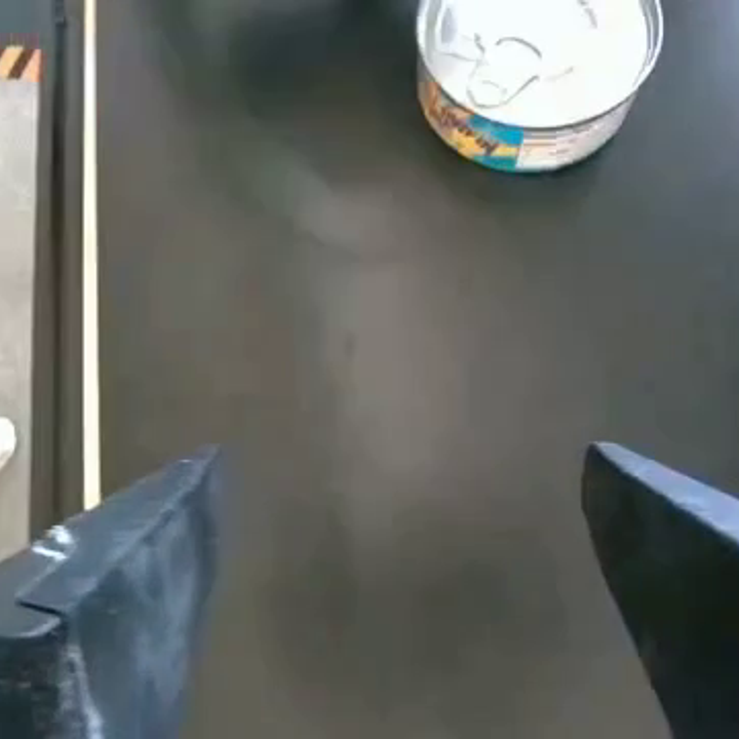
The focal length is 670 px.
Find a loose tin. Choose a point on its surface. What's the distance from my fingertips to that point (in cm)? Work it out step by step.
Where the fingertips would meet: at (424, 485), depth ≈ 10.9 cm
Loose tin: at (538, 83), depth ≈ 24.1 cm
Forward = object depth − fingertip depth = 24.1 − 10.9 = 13.2 cm
Right of the fingertips ≈ 5.5 cm
Down from the fingertips ≈ -12.3 cm
Straight-line distance = √(forward² + right² + down²) = √(13.2² + 5.5² + (-12.3)²) = 18.9 cm
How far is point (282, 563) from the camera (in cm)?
23.3
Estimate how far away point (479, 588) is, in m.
0.225
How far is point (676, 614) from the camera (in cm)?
8.1
